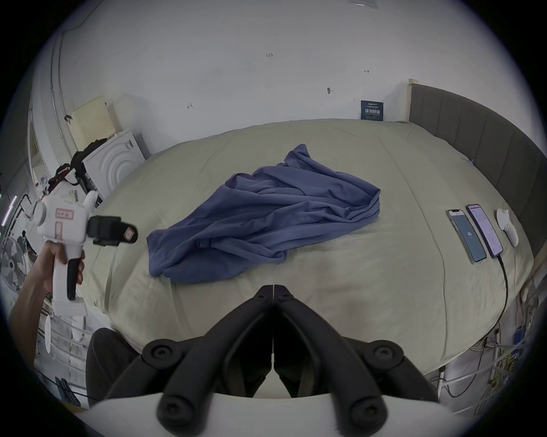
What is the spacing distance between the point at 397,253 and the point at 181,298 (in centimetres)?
35.2

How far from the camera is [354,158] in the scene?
0.415 meters

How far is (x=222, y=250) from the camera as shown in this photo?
237mm

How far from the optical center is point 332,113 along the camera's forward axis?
0.896 meters

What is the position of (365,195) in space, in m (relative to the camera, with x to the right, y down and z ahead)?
(0.171, -0.043, 0.267)

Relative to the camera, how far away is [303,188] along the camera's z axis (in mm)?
289

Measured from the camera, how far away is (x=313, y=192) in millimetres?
282

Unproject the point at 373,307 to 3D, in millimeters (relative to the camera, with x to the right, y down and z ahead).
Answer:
(130, 116, 165)

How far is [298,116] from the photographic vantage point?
0.945 m

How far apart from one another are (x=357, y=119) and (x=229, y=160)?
2.774ft

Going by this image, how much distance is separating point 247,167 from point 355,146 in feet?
1.201

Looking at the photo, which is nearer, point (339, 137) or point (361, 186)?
point (361, 186)

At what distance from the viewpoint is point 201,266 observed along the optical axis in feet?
0.752

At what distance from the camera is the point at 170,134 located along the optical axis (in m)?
1.081

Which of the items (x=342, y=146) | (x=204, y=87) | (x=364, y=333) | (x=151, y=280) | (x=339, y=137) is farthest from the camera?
(x=204, y=87)

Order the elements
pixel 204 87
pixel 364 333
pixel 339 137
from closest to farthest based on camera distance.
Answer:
pixel 364 333
pixel 339 137
pixel 204 87

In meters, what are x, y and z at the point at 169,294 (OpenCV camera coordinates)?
(-0.175, 0.127, 0.216)

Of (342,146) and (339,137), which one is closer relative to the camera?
(342,146)

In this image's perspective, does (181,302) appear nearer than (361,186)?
Yes

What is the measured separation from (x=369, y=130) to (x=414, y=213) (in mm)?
543

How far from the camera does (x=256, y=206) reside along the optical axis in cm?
27.4

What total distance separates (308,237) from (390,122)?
3.505 feet

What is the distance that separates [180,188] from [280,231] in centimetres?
39.9
